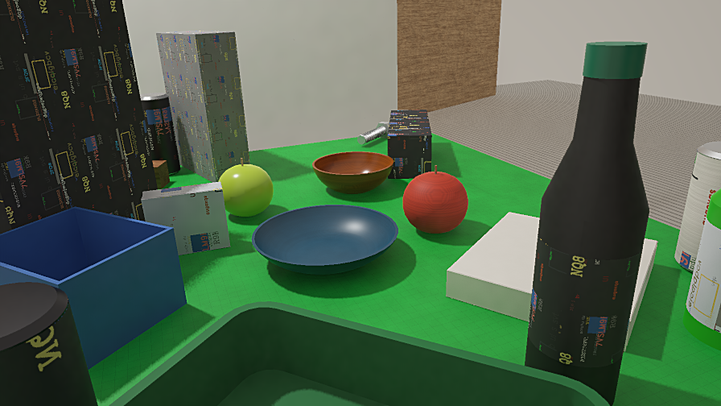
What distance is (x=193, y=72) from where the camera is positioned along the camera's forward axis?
2.487ft

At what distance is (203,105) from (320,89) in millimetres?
428

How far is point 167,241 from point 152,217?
118 millimetres

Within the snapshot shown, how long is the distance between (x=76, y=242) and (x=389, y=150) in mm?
449

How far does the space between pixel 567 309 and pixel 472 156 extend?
2.031ft

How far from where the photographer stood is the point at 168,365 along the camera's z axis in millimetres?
302

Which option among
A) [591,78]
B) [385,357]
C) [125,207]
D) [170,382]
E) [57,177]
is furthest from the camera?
[125,207]

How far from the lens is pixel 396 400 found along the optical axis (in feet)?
1.098

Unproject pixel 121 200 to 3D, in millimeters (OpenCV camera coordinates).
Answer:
(-278, -2, 583)

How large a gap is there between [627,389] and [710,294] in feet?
0.347

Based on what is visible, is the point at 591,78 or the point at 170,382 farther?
the point at 170,382

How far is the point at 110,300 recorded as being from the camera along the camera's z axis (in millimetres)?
398

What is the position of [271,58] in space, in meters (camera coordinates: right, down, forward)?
(-0.191, -0.311, 1.083)

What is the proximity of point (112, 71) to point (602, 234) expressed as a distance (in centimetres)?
51.9

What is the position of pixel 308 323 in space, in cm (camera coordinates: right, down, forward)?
(-3.6, 8.3, 34.7)

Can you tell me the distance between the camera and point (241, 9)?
1.028 m

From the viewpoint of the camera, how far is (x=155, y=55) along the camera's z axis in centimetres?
99.5

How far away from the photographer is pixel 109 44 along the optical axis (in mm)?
550

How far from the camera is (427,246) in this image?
571mm

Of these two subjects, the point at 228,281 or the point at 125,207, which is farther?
the point at 125,207

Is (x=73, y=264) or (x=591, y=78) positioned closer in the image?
(x=591, y=78)

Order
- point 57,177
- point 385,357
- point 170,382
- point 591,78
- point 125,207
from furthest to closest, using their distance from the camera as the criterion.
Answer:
1. point 125,207
2. point 57,177
3. point 385,357
4. point 170,382
5. point 591,78

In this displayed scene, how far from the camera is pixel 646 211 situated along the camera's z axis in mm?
287
